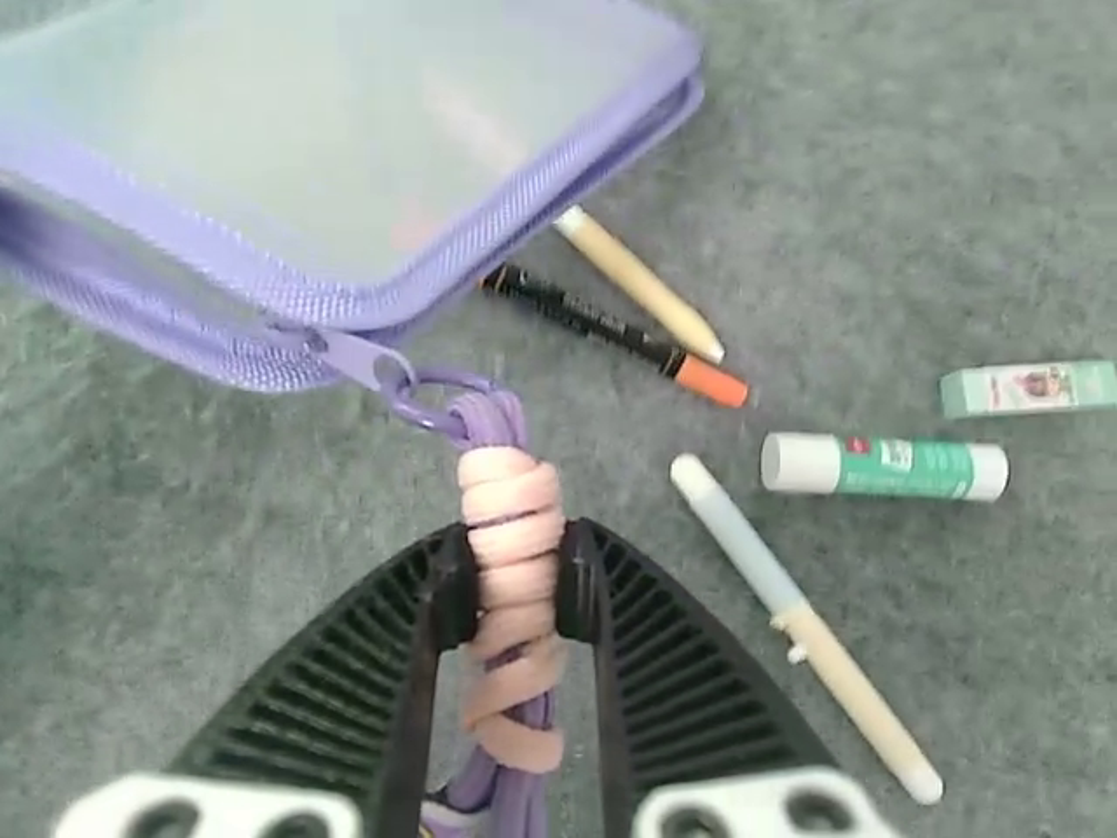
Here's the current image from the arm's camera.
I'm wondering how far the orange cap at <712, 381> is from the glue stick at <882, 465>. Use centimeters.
6.1 cm
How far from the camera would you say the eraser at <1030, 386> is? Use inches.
10.8 in
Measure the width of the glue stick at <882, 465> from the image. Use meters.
0.019 m
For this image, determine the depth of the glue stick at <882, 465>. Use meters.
0.261 m
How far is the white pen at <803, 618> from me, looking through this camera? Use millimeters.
260 mm
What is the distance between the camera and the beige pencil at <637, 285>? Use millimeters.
276 mm
